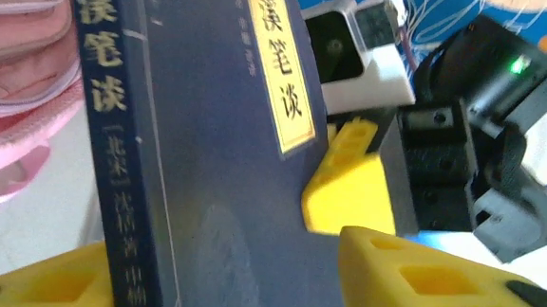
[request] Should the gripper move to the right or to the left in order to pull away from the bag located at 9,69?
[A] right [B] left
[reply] [A]
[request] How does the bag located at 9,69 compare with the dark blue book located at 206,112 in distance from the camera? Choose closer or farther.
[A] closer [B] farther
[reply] [B]
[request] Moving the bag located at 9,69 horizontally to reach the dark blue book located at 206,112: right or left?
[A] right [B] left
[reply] [A]
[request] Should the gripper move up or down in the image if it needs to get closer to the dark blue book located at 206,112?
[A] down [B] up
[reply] [B]
